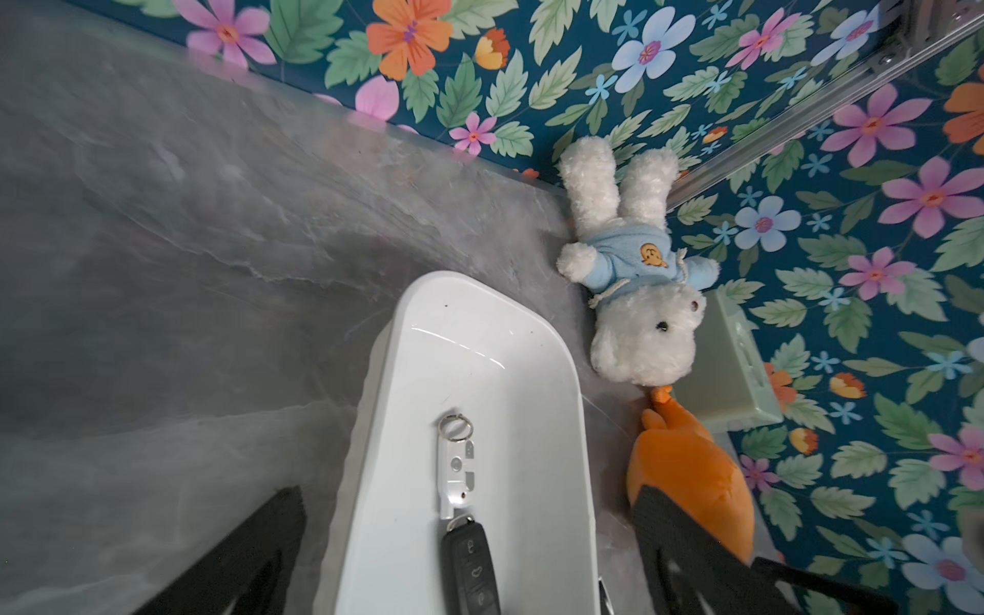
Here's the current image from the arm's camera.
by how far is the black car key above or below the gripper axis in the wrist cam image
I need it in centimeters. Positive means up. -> -14.0
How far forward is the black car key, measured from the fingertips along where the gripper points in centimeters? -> 4.9
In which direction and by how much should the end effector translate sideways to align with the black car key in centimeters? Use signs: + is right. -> -0.3
